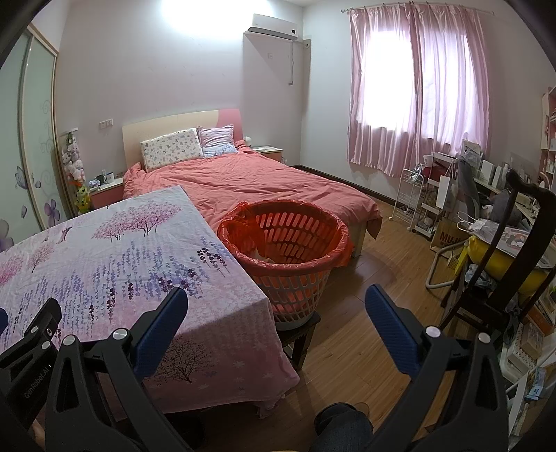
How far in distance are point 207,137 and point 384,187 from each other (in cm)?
220.2

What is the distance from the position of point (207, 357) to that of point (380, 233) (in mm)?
1859

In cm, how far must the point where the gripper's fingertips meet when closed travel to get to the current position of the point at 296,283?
25.1

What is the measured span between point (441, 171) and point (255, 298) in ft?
6.303

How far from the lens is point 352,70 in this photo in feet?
6.685

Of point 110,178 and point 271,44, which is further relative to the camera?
point 271,44

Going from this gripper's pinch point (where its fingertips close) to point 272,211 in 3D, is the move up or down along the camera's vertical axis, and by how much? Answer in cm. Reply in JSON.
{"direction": "up", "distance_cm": 7.7}

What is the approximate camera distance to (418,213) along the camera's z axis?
6.111 ft

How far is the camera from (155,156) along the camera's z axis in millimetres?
1842

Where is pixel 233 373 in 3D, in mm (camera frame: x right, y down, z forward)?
(-71, 235, 281)

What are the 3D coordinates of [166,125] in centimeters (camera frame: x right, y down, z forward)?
(-123.5, -112.2, 194.8)

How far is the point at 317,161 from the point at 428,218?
1903 millimetres

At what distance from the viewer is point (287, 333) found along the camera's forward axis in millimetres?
509

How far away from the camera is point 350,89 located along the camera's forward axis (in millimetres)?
2263

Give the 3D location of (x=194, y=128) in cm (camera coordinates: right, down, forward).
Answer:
(-95.5, -113.0, 213.9)

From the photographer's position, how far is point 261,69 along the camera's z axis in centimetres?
234.5

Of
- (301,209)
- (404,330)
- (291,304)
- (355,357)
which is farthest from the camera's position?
(355,357)

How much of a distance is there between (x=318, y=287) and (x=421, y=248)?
1645 millimetres

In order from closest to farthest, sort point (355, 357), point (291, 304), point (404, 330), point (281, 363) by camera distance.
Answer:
point (404, 330)
point (281, 363)
point (291, 304)
point (355, 357)

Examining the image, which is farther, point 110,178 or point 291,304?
point 110,178

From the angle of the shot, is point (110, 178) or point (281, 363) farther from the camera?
point (110, 178)

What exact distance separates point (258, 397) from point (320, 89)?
3357 mm

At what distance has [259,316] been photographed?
27.0 cm

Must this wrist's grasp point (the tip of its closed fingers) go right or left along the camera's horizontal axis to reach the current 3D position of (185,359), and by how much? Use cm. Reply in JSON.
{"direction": "left", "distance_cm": 12.2}

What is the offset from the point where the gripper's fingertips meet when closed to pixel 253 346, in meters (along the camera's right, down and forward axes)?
(-0.038, 0.140, 0.150)

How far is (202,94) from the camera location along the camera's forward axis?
2.086 metres

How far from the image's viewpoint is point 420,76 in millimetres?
1395
